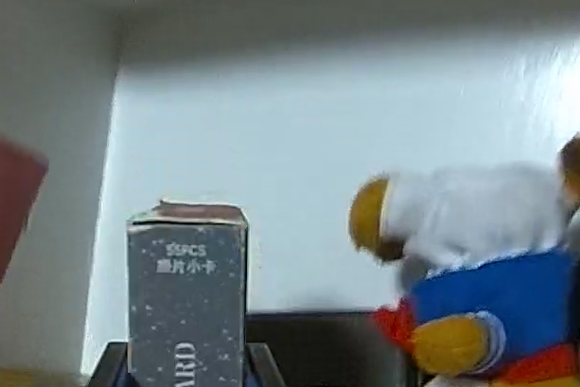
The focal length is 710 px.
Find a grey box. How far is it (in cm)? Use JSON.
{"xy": [187, 254], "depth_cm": 11.5}
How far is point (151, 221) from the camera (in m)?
0.115
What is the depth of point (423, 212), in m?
0.171
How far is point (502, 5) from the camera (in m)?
0.218
